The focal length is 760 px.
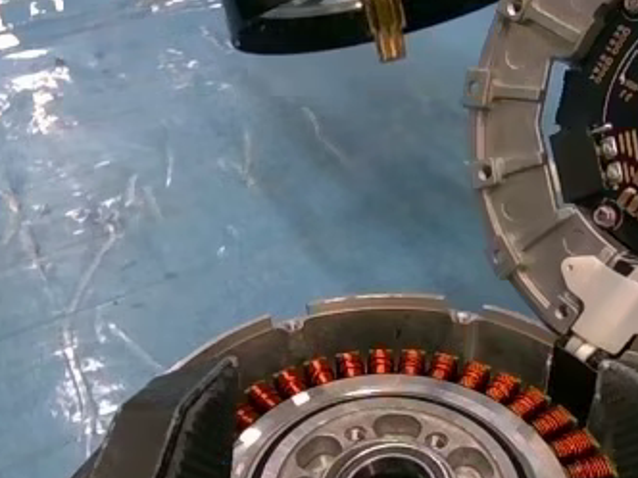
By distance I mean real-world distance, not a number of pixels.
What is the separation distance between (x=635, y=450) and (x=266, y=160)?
0.697ft

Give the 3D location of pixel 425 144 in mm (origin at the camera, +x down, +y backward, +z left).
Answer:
(-35, -292, -40)

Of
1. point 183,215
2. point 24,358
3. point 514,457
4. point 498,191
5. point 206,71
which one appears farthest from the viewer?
point 206,71

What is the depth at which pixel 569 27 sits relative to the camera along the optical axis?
14.9cm

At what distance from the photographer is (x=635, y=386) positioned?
0.10 metres

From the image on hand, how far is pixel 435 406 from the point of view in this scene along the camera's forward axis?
142 mm

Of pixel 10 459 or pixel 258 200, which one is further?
pixel 258 200

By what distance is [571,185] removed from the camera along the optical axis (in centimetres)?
15.1

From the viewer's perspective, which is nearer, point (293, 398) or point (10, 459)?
point (293, 398)

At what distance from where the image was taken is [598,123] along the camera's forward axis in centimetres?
14.9

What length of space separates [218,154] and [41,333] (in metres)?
0.11

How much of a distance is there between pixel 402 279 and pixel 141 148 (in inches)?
5.11

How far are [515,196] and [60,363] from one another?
129mm

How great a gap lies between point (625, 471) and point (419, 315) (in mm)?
70

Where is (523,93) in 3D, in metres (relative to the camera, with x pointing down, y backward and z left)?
(-0.029, -0.156, -0.041)

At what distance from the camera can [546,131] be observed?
0.511 feet

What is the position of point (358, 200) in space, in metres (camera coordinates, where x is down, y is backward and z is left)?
(-0.013, -0.265, -0.014)

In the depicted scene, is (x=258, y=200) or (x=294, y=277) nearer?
(x=294, y=277)

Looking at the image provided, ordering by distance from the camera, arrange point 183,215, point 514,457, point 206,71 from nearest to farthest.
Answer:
point 514,457
point 183,215
point 206,71

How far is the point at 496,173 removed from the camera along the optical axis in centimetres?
16.0

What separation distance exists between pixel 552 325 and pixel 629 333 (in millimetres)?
16

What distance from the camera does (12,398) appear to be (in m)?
0.20

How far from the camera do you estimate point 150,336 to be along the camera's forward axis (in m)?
0.21
